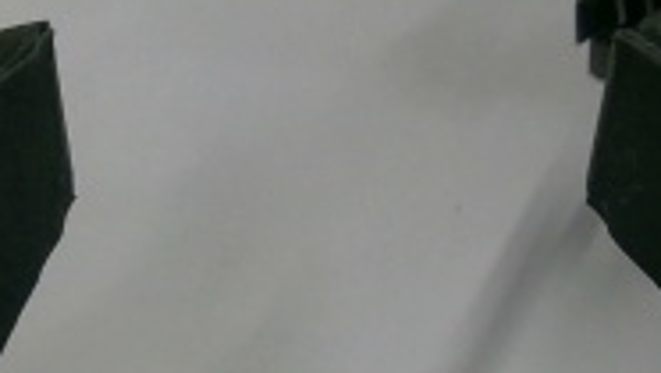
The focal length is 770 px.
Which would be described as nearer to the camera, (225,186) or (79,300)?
(79,300)

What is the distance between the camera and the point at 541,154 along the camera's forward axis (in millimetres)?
253

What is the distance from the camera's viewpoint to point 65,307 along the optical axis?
181 mm

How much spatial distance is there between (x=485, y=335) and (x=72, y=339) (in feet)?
0.34

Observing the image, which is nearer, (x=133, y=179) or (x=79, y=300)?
(x=79, y=300)

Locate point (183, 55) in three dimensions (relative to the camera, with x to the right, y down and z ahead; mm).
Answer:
(-47, -41, 239)

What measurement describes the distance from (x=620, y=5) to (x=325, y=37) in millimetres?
108

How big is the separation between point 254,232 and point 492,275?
0.07 meters

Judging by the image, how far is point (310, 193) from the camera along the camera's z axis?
21.9 cm

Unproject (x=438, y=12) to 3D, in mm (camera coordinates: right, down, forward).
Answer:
(39, -64, 283)

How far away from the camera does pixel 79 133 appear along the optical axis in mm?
212

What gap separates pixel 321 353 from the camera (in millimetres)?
191

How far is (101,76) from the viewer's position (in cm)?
22.6

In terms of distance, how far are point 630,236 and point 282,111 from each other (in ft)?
0.47

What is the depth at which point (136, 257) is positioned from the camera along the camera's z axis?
0.19 m

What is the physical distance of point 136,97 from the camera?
0.736 feet

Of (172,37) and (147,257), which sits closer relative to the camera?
(147,257)

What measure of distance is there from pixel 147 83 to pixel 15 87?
13.8cm

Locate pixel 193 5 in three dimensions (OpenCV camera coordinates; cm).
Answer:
(-4.6, -6.1, 25.3)

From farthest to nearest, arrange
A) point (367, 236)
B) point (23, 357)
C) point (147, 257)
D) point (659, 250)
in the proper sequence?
point (367, 236), point (147, 257), point (23, 357), point (659, 250)

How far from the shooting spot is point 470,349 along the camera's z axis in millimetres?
203

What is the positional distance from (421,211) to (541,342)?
4.8 cm

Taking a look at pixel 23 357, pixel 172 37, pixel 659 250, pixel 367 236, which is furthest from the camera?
pixel 172 37
